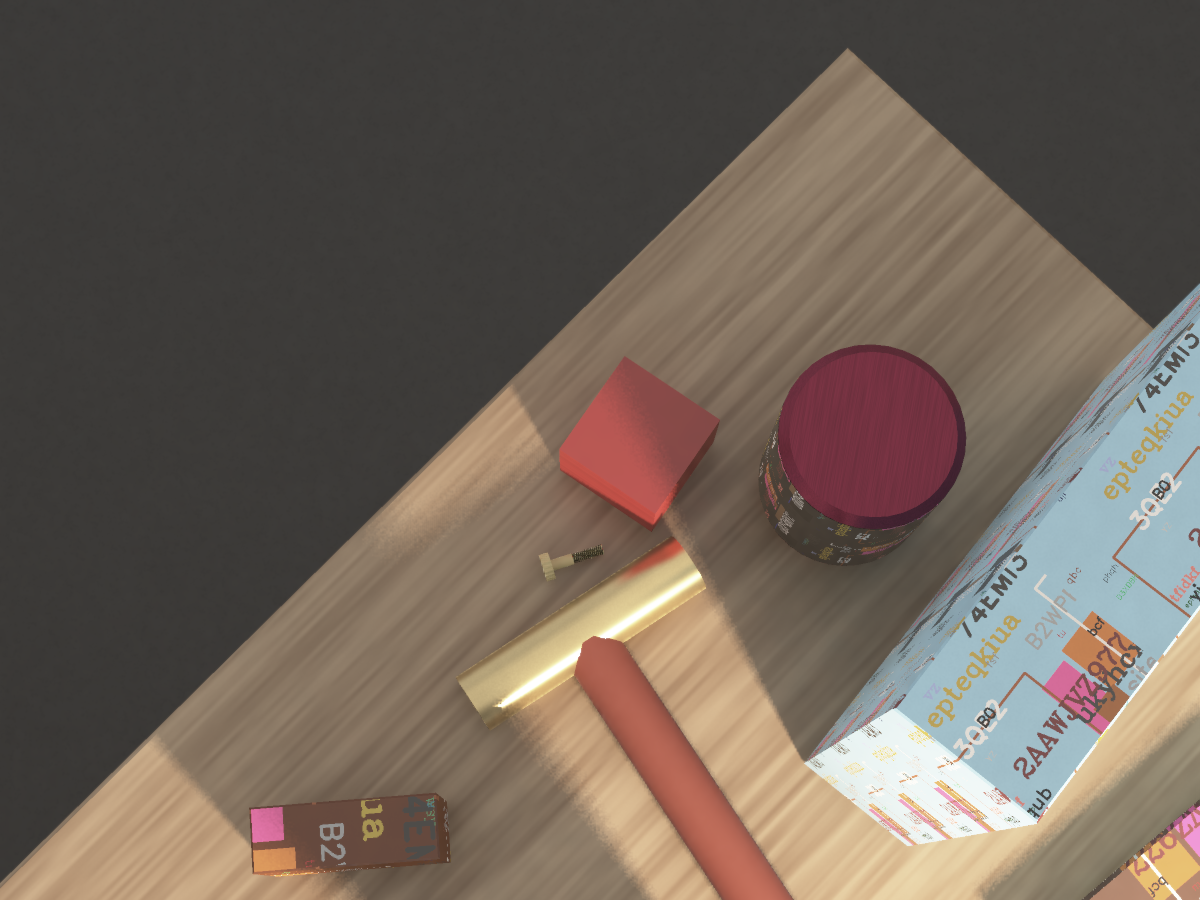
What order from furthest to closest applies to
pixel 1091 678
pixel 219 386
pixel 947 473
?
1. pixel 219 386
2. pixel 947 473
3. pixel 1091 678

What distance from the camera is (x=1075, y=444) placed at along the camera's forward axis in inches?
33.95

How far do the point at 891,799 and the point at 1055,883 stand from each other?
5.14 inches

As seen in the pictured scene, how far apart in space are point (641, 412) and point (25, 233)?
45.38 inches

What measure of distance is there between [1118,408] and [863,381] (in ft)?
0.527

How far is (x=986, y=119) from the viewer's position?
2.034 metres

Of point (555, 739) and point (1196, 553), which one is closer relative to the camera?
point (1196, 553)

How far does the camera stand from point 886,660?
99.5cm

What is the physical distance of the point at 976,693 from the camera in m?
0.725

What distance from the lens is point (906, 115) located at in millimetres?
1061

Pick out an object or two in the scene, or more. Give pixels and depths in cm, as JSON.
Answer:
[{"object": "box", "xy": [349, 835], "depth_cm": 91.6}, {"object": "can", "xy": [860, 454], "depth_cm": 91.9}]

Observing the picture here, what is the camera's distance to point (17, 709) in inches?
75.95

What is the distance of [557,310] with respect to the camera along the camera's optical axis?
1998mm

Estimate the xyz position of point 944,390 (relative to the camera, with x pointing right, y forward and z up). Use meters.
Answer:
(0.135, 0.925, 0.023)

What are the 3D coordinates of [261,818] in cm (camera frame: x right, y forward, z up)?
(-13.2, 91.7, -14.4)

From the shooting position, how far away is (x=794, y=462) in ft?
3.013

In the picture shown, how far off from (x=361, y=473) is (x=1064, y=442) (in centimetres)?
109.1

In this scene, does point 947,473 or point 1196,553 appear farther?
point 947,473
